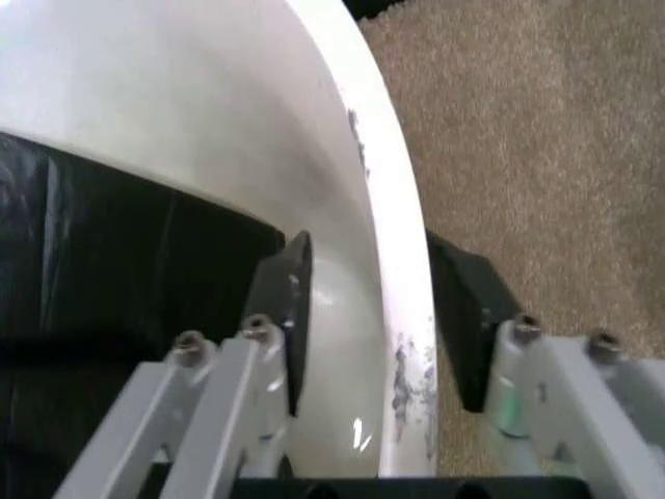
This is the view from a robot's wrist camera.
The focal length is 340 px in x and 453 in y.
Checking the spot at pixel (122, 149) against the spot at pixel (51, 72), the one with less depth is the spot at pixel (51, 72).
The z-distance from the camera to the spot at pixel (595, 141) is thirty-two centimetres.
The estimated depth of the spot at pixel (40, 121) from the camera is eighteen centimetres.
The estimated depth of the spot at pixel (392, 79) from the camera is thirty-nine centimetres.
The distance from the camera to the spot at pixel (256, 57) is fourteen centimetres.
